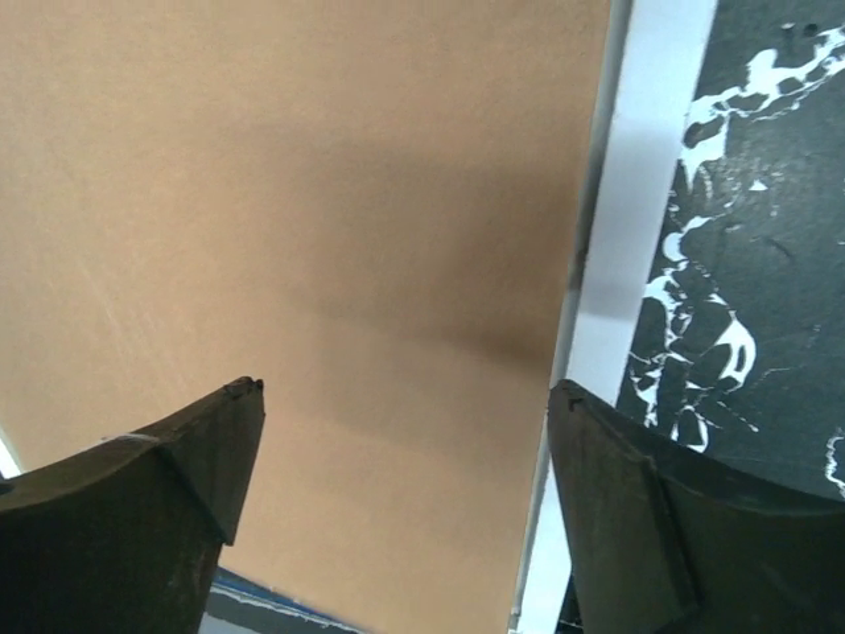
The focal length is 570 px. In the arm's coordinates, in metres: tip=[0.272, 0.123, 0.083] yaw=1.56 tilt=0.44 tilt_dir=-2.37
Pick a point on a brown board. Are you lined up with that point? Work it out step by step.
Brown board: at (206, 192)
Going straight down, the gripper lands at: (455, 294)
Error right in the picture ≈ -0.089 m
Error up in the picture ≈ 0.027 m
Picture right, in the arm's axes = (cos(yaw), sin(yaw)) = (cos(1.56), sin(1.56)) = (0.011, 1.000)
Picture up, in the arm's axes = (-sin(yaw), cos(yaw)) = (-1.000, 0.011)
Move = error right × picture right + error up × picture up = -0.089 × (0.011, 1.000) + 0.027 × (-1.000, 0.011) = (-0.028, -0.089) m
Target = tip + move = (0.272, 0.123) + (-0.028, -0.089) = (0.244, 0.034) m
Distance to move = √((-0.028)² + (-0.089)²) = 0.093 m
Lined up (within 0.02 m)? 0.093 ≥ 0.02, so no
